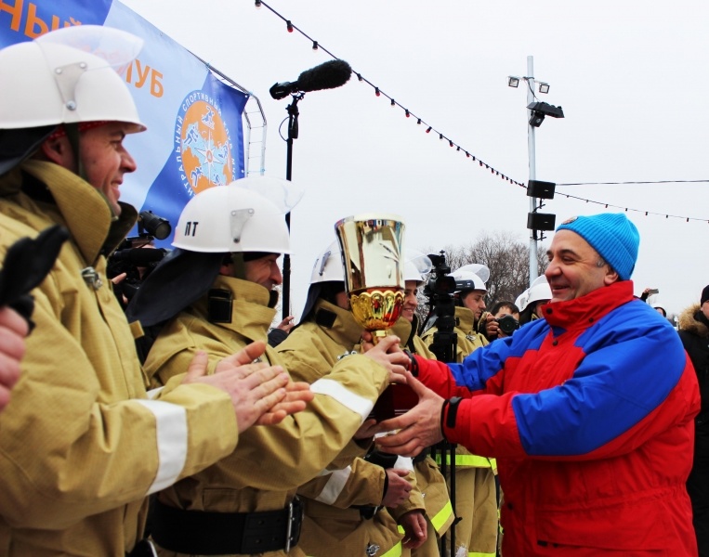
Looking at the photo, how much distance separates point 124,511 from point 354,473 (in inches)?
61.0

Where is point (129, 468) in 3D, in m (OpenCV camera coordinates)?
(-0.51, 0.43, 1.52)

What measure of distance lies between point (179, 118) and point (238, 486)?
4.17m

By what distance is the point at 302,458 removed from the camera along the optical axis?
86.1 inches

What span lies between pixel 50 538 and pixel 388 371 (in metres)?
1.33

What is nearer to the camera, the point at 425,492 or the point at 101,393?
the point at 101,393

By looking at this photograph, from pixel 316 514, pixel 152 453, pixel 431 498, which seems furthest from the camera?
pixel 431 498

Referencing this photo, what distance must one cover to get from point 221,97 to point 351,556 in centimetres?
457

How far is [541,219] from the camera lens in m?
15.4

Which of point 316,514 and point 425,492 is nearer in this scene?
point 316,514

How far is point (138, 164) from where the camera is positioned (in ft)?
17.3

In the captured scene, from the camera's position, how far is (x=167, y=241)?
5797 mm

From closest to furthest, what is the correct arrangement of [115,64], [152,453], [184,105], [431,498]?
[152,453]
[115,64]
[431,498]
[184,105]

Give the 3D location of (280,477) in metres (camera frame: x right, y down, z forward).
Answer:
(-0.25, 0.66, 2.22)

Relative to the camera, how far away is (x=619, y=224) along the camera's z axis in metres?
3.15

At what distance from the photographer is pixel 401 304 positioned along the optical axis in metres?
2.90

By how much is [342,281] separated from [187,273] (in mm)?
1286

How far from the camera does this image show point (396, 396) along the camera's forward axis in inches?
124

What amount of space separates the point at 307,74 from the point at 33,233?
4252 millimetres

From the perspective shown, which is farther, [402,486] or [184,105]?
[184,105]

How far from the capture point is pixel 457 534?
5137 millimetres

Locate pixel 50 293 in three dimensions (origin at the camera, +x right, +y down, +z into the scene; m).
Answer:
(-0.73, 0.04, 1.60)

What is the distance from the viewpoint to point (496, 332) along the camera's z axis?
7.81 metres
